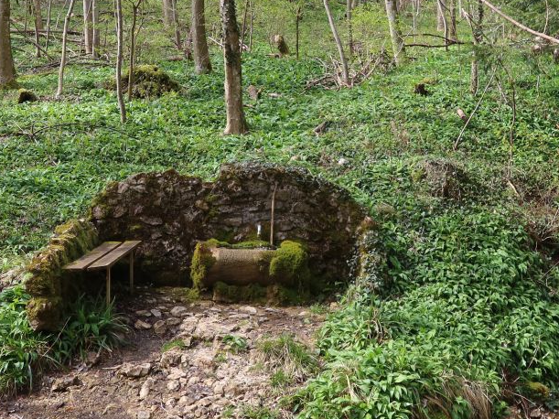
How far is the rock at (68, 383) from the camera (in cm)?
578.1
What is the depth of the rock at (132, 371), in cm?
598.4
